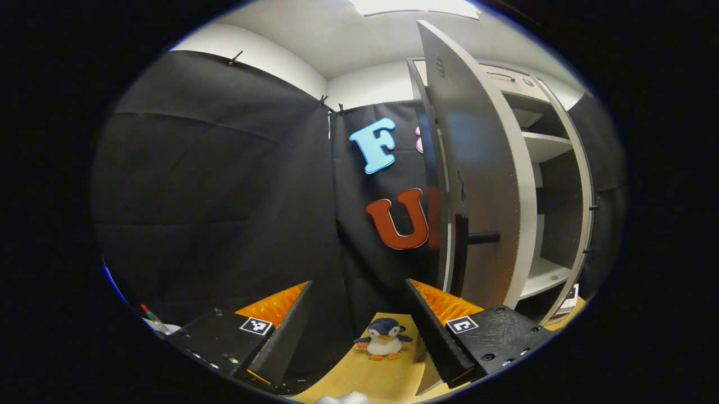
Need depth of point (292, 210) from the camera. Report lengths in m. 0.760
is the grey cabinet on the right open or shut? The cabinet is open, with its door swung out.
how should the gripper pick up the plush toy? Gently around the body, light squeeze.
Find the depth of point (309, 233). Report lengths in m. 0.848
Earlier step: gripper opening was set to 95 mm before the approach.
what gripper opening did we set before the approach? 95 mm
I want to know how far point (417, 131) is from the camera. Report lengths in m. 0.920
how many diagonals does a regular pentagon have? A regular pentagon has five diagonals.
How do point (263, 308) and the toy penguin located at (383, 338) compare, which is closer to the camera? point (263, 308)
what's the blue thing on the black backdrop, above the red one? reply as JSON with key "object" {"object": "letter F"}
